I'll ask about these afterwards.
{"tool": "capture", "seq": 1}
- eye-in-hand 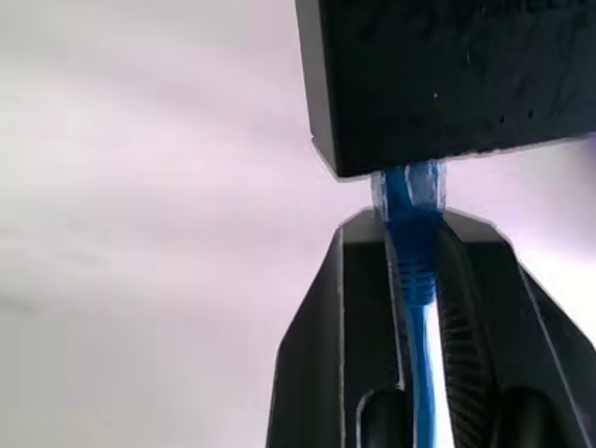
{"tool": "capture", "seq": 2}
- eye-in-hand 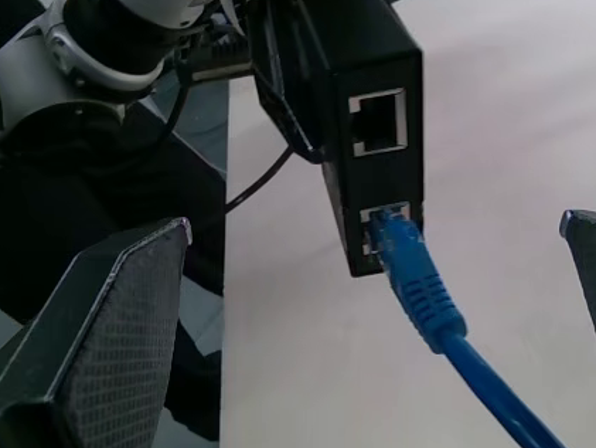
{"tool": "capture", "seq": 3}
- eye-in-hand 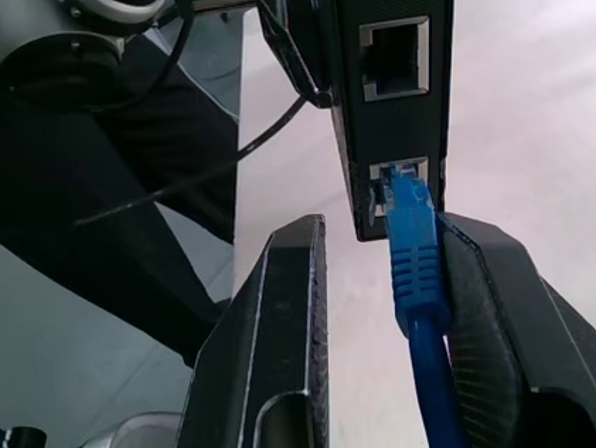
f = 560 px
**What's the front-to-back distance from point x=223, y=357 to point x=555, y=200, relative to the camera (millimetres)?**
That's about 186 millimeters.

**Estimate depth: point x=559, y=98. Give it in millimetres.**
Its depth is about 295 millimeters.

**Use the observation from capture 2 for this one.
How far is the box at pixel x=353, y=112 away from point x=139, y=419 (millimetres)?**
About 75 millimeters.

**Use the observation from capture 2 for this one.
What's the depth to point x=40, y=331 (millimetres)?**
67 millimeters from the camera.

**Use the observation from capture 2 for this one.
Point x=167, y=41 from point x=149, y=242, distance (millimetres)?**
That's roughly 214 millimeters.

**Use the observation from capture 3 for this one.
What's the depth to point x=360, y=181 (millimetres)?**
I'd estimate 116 millimeters.

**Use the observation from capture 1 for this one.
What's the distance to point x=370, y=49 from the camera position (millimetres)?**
Estimated at 68 millimeters.

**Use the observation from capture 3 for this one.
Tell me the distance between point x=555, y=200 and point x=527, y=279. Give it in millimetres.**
Best guess: 204 millimeters.

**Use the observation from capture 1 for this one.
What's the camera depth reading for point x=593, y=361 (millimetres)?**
Depth: 62 millimeters.

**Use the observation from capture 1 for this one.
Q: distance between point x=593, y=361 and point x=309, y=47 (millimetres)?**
Approximately 52 millimeters.

